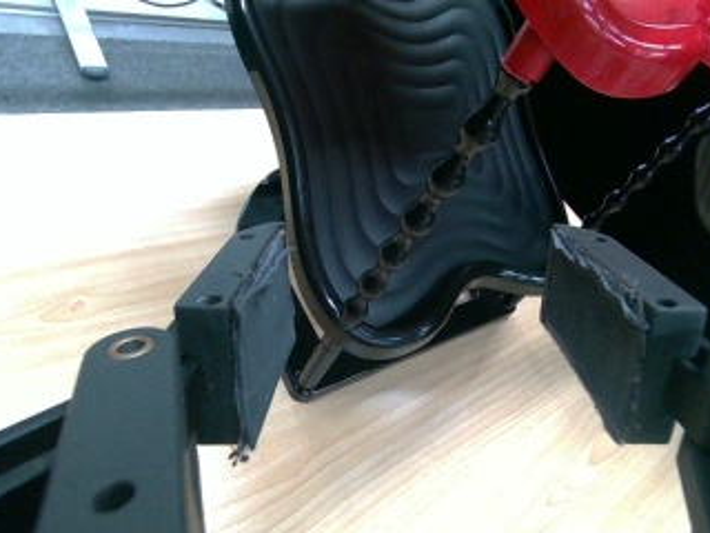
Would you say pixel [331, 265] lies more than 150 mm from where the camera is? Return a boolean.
True

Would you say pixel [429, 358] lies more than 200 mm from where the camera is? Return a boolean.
True

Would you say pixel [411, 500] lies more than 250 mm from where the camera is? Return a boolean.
True

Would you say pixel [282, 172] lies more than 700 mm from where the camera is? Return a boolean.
False

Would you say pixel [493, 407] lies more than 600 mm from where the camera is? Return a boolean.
False

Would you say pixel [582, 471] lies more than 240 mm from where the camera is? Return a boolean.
True

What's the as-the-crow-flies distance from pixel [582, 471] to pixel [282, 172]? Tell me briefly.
As the crow flies, pixel [582, 471] to pixel [282, 172] is 379 mm.

